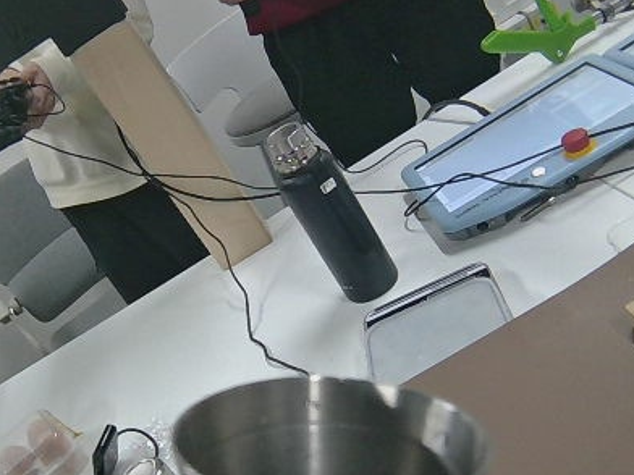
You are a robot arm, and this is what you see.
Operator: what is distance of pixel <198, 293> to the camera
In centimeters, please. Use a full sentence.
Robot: In camera coordinates, pixel <198, 293> has a depth of 116.0 centimeters.
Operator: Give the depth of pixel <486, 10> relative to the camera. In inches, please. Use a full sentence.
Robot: The estimated depth of pixel <486, 10> from the camera is 60.6 inches.
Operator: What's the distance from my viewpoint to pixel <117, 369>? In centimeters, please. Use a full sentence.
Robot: Seen from the camera, pixel <117, 369> lies at a depth of 108.6 centimeters.
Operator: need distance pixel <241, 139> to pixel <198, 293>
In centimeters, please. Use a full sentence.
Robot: Measured in 3D, the distance from pixel <241, 139> to pixel <198, 293> is 78.6 centimeters.
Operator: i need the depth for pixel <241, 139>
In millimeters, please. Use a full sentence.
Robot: From the lens, pixel <241, 139> is about 1874 millimeters away.
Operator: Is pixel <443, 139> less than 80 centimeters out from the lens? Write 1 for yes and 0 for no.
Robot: 0
